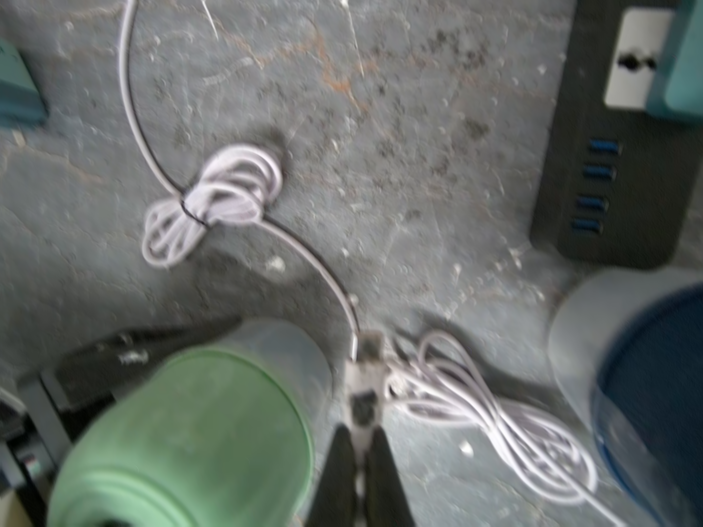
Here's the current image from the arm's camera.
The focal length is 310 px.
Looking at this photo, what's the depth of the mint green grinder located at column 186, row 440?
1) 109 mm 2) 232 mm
1) 109 mm
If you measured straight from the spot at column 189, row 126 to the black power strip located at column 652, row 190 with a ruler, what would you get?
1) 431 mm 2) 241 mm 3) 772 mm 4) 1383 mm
2) 241 mm
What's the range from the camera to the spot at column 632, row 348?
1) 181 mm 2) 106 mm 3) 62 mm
2) 106 mm
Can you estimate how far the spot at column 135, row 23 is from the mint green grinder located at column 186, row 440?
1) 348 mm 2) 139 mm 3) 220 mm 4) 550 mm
3) 220 mm
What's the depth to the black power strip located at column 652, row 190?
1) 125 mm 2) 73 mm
1) 125 mm
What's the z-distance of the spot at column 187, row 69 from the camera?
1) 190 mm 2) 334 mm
1) 190 mm
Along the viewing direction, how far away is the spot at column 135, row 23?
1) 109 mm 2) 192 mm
2) 192 mm
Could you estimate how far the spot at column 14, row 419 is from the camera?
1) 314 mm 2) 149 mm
2) 149 mm
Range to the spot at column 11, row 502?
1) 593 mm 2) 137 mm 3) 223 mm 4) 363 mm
2) 137 mm
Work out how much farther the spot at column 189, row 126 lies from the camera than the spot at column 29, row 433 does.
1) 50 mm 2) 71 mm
1) 50 mm
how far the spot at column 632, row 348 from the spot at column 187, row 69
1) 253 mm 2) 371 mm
1) 253 mm
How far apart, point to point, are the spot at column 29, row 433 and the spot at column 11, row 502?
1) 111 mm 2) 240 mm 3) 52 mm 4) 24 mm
4) 24 mm
